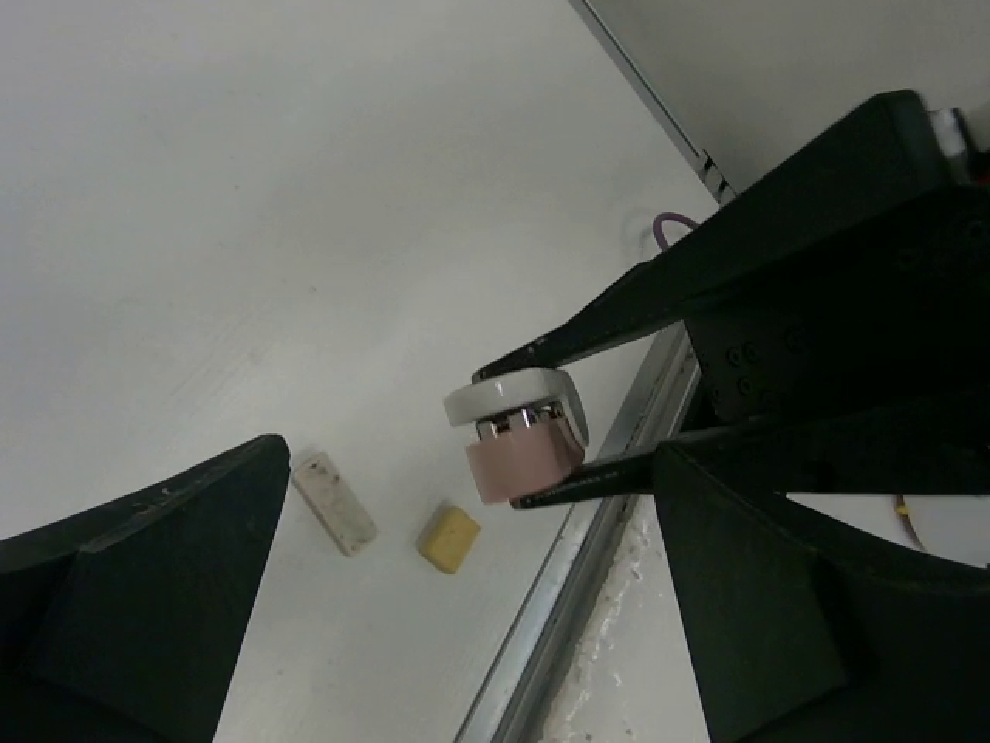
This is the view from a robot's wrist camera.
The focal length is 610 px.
- If the gripper moved sideways into the pale eraser near (328, 494), which side of the gripper, right or left, would trail behind the contact, as the camera sees it?
- Right
- If a torch held at the camera lights two identical objects, which ends up lit more weakly, the pale eraser near (328, 494) or the pink-white correction tape?
- The pale eraser
- To get the pale eraser near (328, 494) sharp after focusing on the pink-white correction tape, would the focus have to move closer in?
- No
- Taking rightward in the camera view as positive, is the sideways position of the pale eraser near (328, 494) minus that of the gripper positive or negative?
- Negative
